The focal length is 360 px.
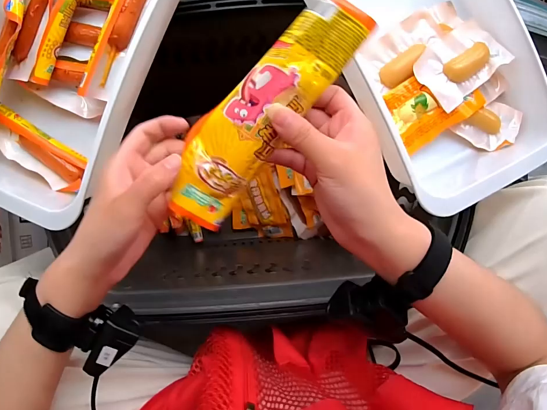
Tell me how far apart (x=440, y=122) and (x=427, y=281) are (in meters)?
0.182

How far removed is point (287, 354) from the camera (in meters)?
0.353

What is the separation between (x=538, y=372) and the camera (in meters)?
0.207

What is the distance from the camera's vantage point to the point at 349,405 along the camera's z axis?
29.0 centimetres

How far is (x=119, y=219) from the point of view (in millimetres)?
216

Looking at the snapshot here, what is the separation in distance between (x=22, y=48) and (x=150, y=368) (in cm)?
40.1

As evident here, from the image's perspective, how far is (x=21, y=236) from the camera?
537 millimetres

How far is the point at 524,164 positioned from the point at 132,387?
18.94 inches

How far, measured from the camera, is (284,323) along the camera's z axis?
41.6 centimetres

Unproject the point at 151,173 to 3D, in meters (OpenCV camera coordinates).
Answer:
(-0.077, -0.021, 0.217)

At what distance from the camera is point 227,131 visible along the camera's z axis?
9.27 inches

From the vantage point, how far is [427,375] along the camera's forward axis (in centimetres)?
32.7

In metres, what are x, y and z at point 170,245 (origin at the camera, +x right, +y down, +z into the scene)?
(-0.192, 0.074, 0.643)

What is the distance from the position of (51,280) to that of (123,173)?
0.318 ft

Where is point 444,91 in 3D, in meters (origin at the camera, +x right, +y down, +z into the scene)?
(0.174, -0.119, 0.323)

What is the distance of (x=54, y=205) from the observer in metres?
0.318
